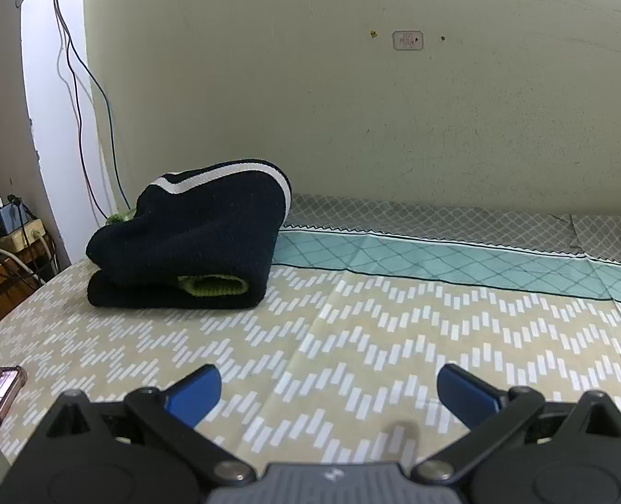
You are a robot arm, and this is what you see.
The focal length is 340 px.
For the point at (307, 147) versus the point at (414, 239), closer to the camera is the point at (414, 239).
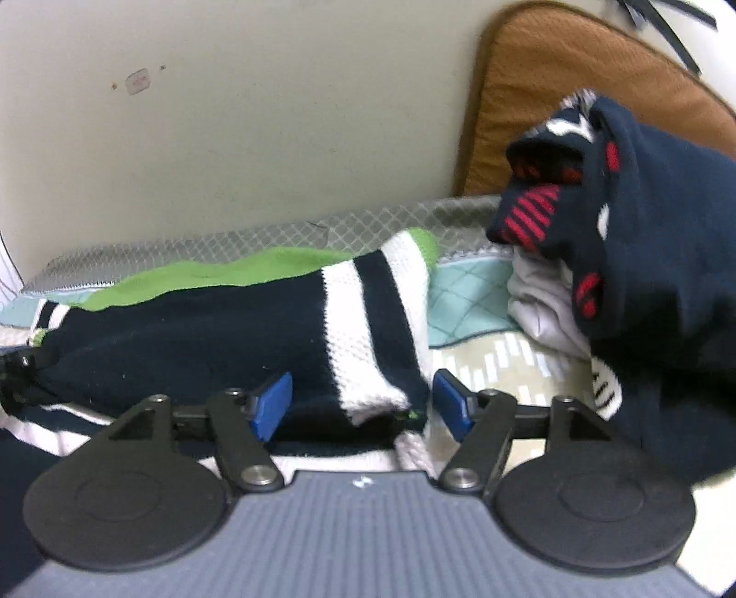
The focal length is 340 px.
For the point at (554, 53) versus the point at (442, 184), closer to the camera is the point at (554, 53).
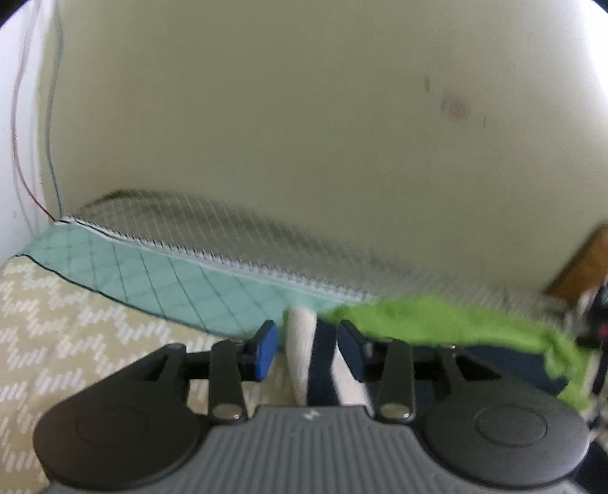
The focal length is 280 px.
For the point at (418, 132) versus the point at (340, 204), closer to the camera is the point at (418, 132).
